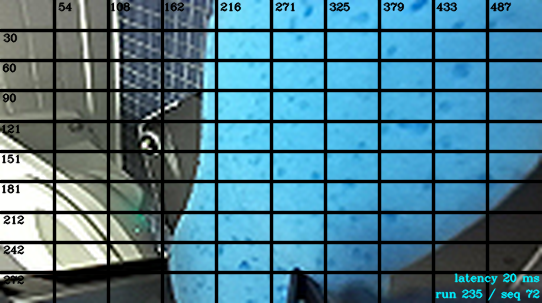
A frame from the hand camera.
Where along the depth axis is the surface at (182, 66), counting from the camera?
33.7 in
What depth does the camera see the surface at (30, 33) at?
30.0 in
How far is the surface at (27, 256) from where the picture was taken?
30.2 in
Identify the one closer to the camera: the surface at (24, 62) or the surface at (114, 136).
The surface at (24, 62)
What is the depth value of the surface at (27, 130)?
32.6 in
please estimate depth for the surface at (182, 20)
31.2 in
